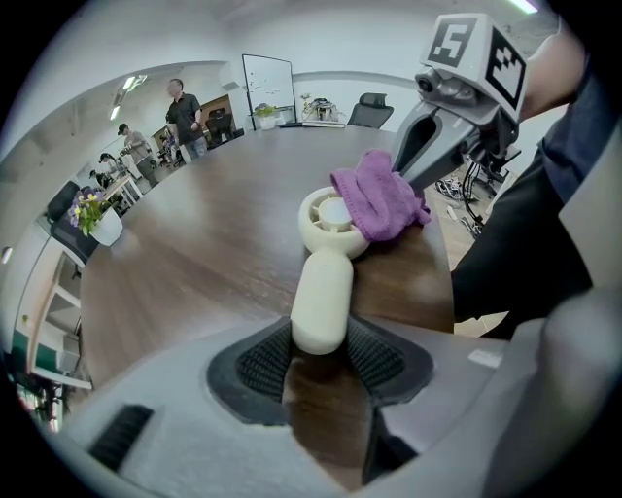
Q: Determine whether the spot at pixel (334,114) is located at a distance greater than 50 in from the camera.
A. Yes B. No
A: A
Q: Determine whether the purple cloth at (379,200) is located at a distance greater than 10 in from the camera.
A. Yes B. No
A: B
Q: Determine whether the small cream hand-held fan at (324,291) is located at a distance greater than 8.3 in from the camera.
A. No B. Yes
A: A
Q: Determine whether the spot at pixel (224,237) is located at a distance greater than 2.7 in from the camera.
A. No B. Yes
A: B
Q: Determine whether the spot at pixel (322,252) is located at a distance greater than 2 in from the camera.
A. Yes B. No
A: A
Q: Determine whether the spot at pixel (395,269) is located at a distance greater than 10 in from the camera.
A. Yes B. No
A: B
